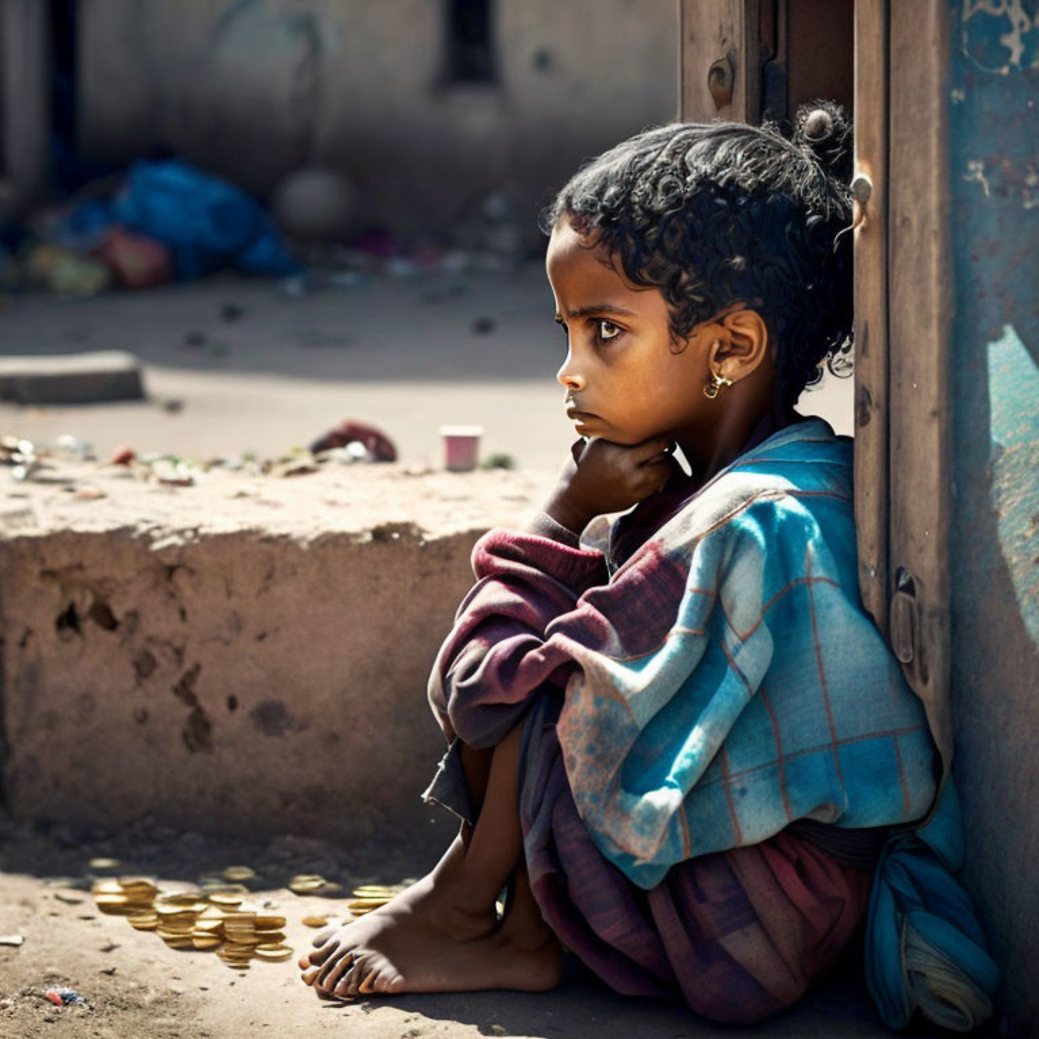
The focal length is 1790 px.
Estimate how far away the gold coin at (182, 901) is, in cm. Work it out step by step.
Endpoints: (161, 900), (206, 900)
True size ≈ 8.6 cm
Size in the image = 206 - 161 = 45 px
Depth = focal length * true size / size in the image = 1790 * 8.6 / 45 = 342.1 cm
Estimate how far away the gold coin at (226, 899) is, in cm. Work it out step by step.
Endpoints: (208, 898), (243, 901)
True size ≈ 6.7 cm
Size in the image = sqrt((243 - 208)^2 + (901 - 898)^2) = 35 px
Depth = focal length * true size / size in the image = 1790 * 6.7 / 35 = 342.7 cm
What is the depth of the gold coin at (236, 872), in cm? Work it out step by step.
Endpoints: (221, 874), (255, 874)
True size ≈ 6.9 cm
Size in the image = 255 - 221 = 34 px
Depth = focal length * true size / size in the image = 1790 * 6.9 / 34 = 363.3 cm
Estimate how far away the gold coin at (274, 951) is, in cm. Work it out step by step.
Endpoints: (255, 955), (293, 951)
True size ≈ 6.5 cm
Size in the image = sqrt((293 - 255)^2 + (955 - 951)^2) = 38 px
Depth = focal length * true size / size in the image = 1790 * 6.5 / 38 = 306.2 cm
